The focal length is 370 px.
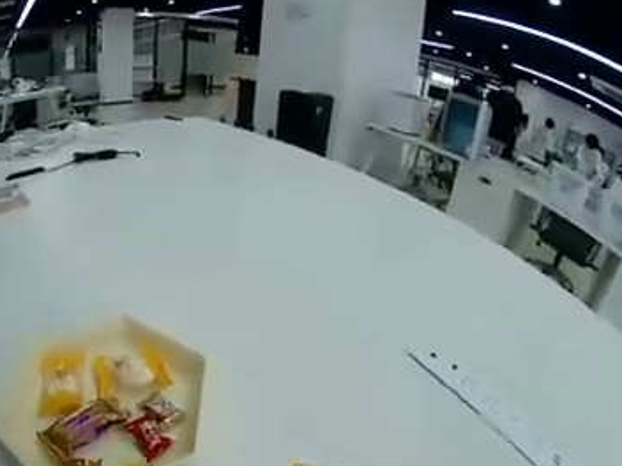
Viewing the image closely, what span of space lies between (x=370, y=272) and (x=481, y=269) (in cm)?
30.6

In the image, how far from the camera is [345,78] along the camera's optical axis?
8.901 feet

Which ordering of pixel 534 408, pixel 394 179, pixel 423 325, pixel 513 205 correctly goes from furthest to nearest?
pixel 394 179
pixel 513 205
pixel 423 325
pixel 534 408

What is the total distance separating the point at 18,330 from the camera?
13.46 inches

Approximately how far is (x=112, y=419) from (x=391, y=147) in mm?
3306

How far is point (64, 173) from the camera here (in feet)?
2.817

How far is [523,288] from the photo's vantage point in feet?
2.411

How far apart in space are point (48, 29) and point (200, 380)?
6888mm

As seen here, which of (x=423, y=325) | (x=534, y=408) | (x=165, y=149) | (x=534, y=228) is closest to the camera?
(x=534, y=408)

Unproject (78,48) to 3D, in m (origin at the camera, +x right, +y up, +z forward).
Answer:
(-3.608, 3.404, 4.905)

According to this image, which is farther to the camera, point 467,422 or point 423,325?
point 423,325

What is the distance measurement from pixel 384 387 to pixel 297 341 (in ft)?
0.395

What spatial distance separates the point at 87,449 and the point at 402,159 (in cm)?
349.1

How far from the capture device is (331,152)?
296.3 centimetres

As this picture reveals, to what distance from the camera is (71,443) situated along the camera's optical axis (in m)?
0.222

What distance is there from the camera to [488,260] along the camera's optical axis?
819mm

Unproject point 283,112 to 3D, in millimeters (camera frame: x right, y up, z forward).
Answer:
(-179, 966, 2859)

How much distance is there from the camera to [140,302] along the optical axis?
44.5 cm

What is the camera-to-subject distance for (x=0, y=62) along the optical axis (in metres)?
4.125

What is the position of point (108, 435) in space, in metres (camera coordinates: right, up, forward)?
(-0.175, -0.177, 0.258)

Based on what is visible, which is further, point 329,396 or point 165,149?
point 165,149

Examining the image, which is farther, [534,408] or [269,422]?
[534,408]

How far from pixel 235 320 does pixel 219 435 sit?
17.4 cm
